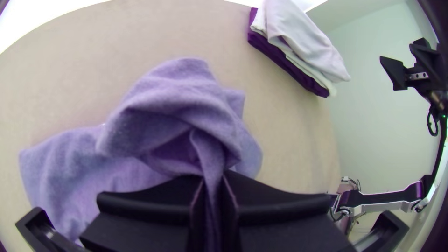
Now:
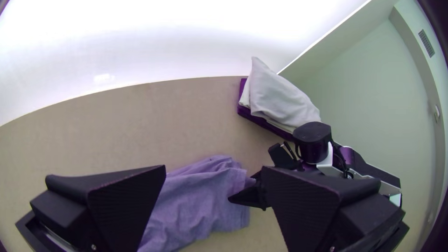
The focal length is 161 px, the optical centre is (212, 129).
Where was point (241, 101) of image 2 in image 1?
[253, 25]
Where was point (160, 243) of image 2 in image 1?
hidden
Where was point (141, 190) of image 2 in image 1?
on the gripper
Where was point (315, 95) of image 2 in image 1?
hidden
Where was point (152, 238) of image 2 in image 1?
hidden
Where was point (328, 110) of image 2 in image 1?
hidden
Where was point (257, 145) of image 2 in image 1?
[273, 85]
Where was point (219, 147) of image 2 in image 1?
[223, 78]
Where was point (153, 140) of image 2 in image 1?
[122, 62]
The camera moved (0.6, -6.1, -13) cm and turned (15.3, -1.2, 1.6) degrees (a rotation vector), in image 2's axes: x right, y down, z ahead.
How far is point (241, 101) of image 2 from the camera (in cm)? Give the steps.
In image 1: (253, 25)
Lens distortion: too large to triangulate
Depth ≈ 45.6 cm
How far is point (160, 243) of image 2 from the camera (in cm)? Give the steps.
In image 1: hidden, so can't triangulate
Depth ≈ 23.6 cm
